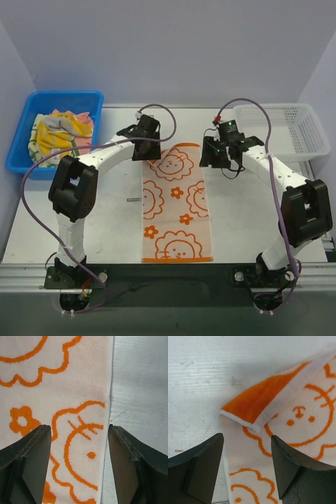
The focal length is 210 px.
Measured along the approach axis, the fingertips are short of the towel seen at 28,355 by 124 mm.
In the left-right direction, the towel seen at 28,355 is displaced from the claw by 60 mm left.
